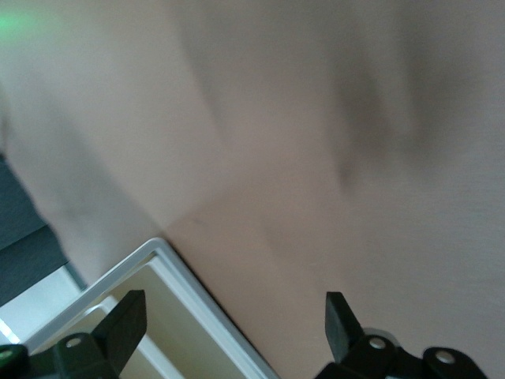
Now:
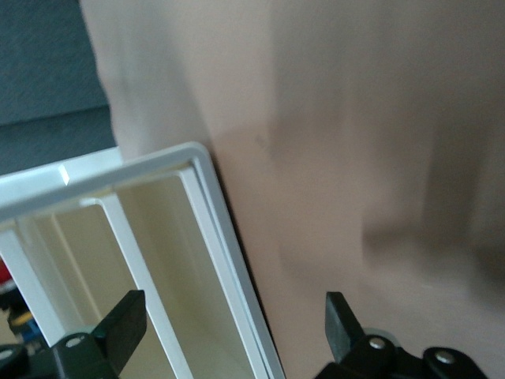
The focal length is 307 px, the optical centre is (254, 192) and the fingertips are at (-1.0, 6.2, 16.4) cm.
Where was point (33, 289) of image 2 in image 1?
out of view
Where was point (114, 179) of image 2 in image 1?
[105, 286]
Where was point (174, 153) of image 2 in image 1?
[141, 250]
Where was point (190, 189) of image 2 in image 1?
[161, 270]
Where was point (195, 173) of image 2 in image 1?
[160, 258]
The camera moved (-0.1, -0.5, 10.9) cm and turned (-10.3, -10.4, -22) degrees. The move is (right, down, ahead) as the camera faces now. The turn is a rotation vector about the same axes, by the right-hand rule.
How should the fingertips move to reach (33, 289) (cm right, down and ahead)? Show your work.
In image 1: out of view, so can't triangulate
Depth: about 20.4 cm
Right of the camera: about -14.9 cm
Down from the camera: about 6.5 cm
From the fingertips = (right, down, depth) - fingertips = (-14.9, 6.5, 20.4) - (-1.0, 6.2, 16.4) = (-13.9, 0.3, 4.0) cm
Between the fingers? no
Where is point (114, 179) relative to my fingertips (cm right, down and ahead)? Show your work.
In image 1: (105, 286)
Lens distortion: small
Corrected for the turn = (105, 286) rotated by (10.3, 10.4, 22) degrees = (159, 179)
Shift in x = 159 - 114 = 45 px
Pixels from centre = 159 - 254 = -95 px
Depth = (focal length * move right - pixels from centre * move ahead) / shift = (307 * (-0.1) - (-95) * 10.9) / 45 = (-30.7 - (-1035.5)) / 45 = 1004.8 / 45 = 22.3 cm
Right of the camera = (x - centre x) * depth / focal length = (114 - 254) * 22.3 / 307 = -10.2 cm
Down from the camera = (y - centre y) * depth / focal length = (179 - 192) * 22.3 / 307 = -0.9 cm
From the fingertips = (right, down, depth) - fingertips = (-10.2, -0.9, 22.3) - (-1.0, 6.2, 16.4) = (-9.2, -7.1, 5.9) cm
Between the fingers? no
